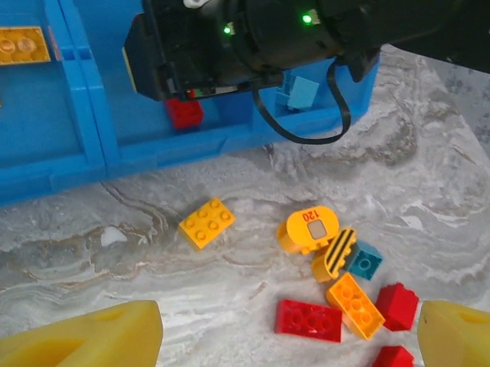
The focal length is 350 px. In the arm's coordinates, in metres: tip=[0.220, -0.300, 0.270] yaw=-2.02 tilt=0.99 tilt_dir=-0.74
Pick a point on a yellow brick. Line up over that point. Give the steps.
Yellow brick: at (19, 45)
Going straight down, the gripper lands at: (176, 355)
Error right in the picture ≈ -0.187 m
Error up in the picture ≈ 0.261 m
Picture right, in the arm's axes = (cos(yaw), sin(yaw)) = (cos(-2.02), sin(-2.02)) = (-0.434, -0.901)
Picture up, in the arm's axes = (-sin(yaw), cos(yaw)) = (0.901, -0.434)
Move = error right * picture right + error up * picture up = -0.187 * (-0.434, -0.901) + 0.261 * (0.901, -0.434) = (0.316, 0.055) m
New position = tip + move = (0.220, -0.300) + (0.316, 0.055) = (0.536, -0.245) m
Length of the move = sqrt(0.316^2 + 0.055^2) = 0.321 m
Lined up already (within 0.02 m)? 0.321 >= 0.02, so no
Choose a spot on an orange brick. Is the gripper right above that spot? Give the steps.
Orange brick: at (356, 305)
Going straight down, the gripper lands at: (176, 355)
Error right in the picture ≈ 0.176 m
Error up in the picture ≈ 0.050 m
Picture right, in the arm's axes = (cos(yaw), sin(yaw)) = (cos(-2.02), sin(-2.02)) = (-0.434, -0.901)
Picture up, in the arm's axes = (-sin(yaw), cos(yaw)) = (0.901, -0.434)
Move = error right * picture right + error up * picture up = 0.176 * (-0.434, -0.901) + 0.050 * (0.901, -0.434) = (-0.031, -0.180) m
New position = tip + move = (0.220, -0.300) + (-0.031, -0.180) = (0.189, -0.480) m
Length of the move = sqrt((-0.031)^2 + (-0.180)^2) = 0.183 m
Lined up (within 0.02 m)? 0.183 >= 0.02, so no
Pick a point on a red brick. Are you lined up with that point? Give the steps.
Red brick: at (309, 319)
Going straight down, the gripper lands at: (176, 355)
Error right in the picture ≈ 0.119 m
Error up in the picture ≈ 0.033 m
Picture right, in the arm's axes = (cos(yaw), sin(yaw)) = (cos(-2.02), sin(-2.02)) = (-0.434, -0.901)
Picture up, in the arm's axes = (-sin(yaw), cos(yaw)) = (0.901, -0.434)
Move = error right * picture right + error up * picture up = 0.119 * (-0.434, -0.901) + 0.033 * (0.901, -0.434) = (-0.022, -0.122) m
New position = tip + move = (0.220, -0.300) + (-0.022, -0.122) = (0.198, -0.422) m
Length of the move = sqrt((-0.022)^2 + (-0.122)^2) = 0.124 m
Lined up (within 0.02 m)? 0.124 >= 0.02, so no
